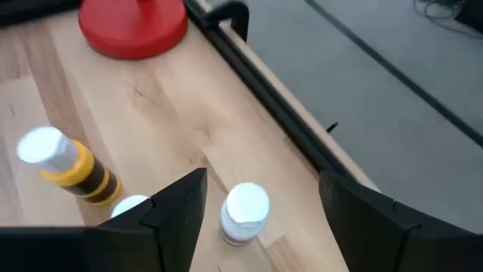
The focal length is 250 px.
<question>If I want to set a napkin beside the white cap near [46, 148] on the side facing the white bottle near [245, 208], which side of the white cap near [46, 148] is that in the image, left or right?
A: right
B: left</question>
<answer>A</answer>
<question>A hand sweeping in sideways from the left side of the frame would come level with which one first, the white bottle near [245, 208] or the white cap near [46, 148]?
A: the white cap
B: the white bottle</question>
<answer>A</answer>
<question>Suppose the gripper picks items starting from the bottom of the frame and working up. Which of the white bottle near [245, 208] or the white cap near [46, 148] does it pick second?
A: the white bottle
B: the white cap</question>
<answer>B</answer>
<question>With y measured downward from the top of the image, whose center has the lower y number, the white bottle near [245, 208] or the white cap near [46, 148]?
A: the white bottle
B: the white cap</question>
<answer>B</answer>
